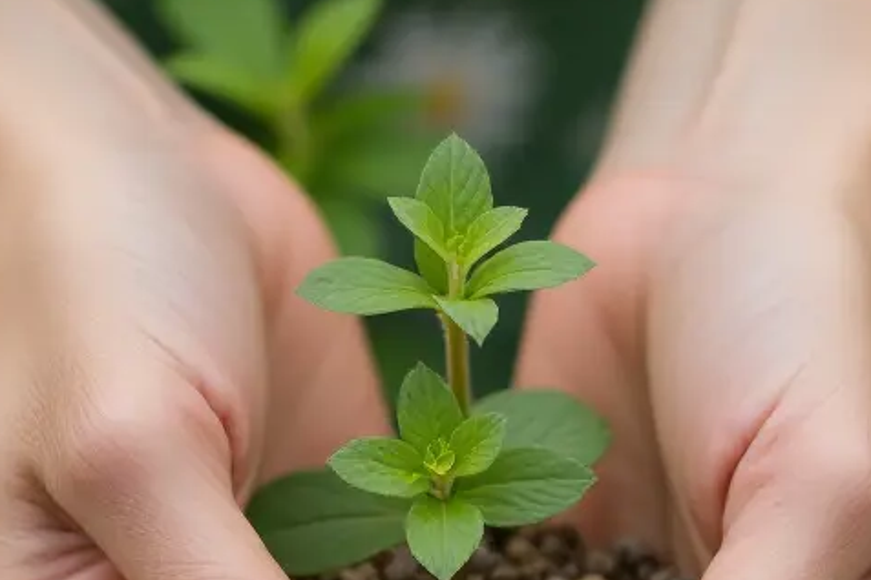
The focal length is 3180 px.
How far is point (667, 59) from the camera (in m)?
0.638
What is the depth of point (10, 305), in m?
0.574
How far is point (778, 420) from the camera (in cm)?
55.1
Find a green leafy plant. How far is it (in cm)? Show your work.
Position in the image: (437, 411)
Edges: (408, 542), (482, 161)
Size in pixels = sqrt((482 - 408)**2 + (542 - 161)**2) = 388 px
Actual size ~ 6.7 cm
Distance = focal length * actual size / size in pixels = 3180 * 6.7 / 388 = 54.9 cm
